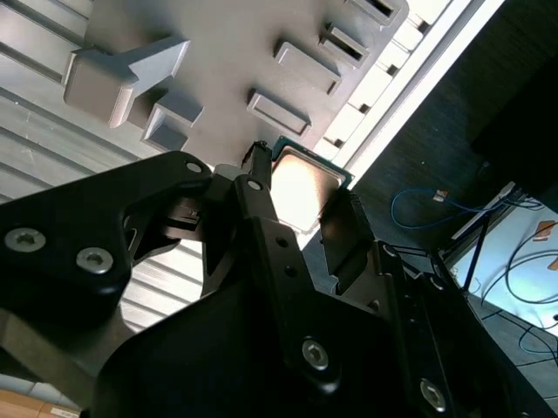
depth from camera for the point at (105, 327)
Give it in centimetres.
About 6.6 centimeters from the camera.

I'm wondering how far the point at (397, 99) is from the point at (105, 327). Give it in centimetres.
About 31.0 centimeters apart.

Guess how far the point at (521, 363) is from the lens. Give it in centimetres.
Looks like 187.1 centimeters.

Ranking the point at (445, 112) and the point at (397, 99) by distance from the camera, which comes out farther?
Looks like the point at (445, 112).

